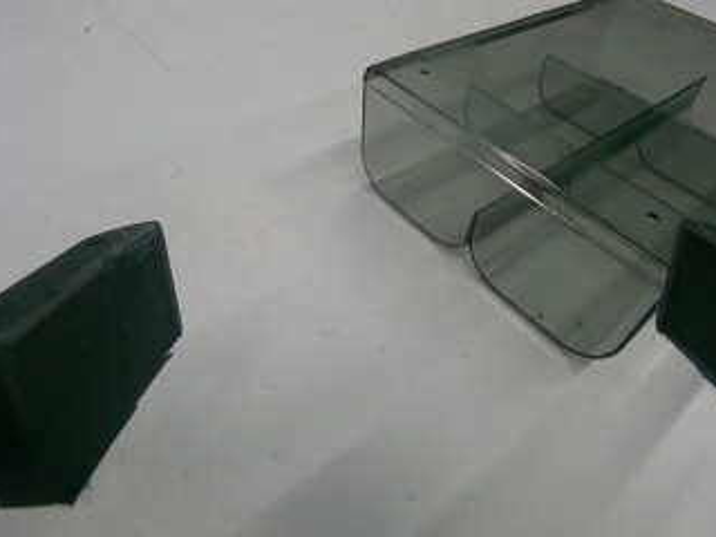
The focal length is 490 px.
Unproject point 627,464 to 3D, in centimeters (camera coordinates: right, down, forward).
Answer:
(7.7, 5.6, 13.2)

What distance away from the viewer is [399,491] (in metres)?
0.125

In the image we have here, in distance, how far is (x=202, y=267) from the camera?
0.561 ft

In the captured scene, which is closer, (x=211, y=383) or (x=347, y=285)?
(x=211, y=383)

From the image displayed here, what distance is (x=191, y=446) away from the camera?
13.1cm

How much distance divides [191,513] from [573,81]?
0.253m

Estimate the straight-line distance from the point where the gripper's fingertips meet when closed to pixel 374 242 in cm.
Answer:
7.7

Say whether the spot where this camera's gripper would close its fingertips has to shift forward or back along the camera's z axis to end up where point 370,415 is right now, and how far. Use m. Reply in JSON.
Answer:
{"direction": "forward", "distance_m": 0.032}

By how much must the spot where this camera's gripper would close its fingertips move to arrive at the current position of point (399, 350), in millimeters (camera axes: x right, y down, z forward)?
(0, 30, 46)

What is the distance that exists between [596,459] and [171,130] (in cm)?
21.0

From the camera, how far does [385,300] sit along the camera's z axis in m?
0.166

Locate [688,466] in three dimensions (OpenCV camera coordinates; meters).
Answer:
(0.095, 0.057, 0.132)

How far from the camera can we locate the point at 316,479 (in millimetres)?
126

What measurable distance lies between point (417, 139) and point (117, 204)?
0.115m

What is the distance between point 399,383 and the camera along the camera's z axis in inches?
5.73

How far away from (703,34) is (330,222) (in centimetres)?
20.7

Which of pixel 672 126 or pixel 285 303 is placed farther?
pixel 672 126

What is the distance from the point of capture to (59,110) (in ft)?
0.742

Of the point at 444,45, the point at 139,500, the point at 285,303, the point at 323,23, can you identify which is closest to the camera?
the point at 139,500

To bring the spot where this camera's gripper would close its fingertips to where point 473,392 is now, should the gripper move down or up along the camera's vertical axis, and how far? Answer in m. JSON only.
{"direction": "down", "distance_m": 0.042}

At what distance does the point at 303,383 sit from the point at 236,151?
116mm

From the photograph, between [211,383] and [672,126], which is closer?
[211,383]

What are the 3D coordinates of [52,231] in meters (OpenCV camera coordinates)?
(-0.107, -0.013, 0.178)

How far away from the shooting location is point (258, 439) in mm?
133

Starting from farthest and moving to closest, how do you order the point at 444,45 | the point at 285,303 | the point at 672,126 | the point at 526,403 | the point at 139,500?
the point at 672,126 > the point at 444,45 > the point at 285,303 > the point at 526,403 > the point at 139,500

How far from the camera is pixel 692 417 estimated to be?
0.142 m

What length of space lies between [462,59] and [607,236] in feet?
0.346
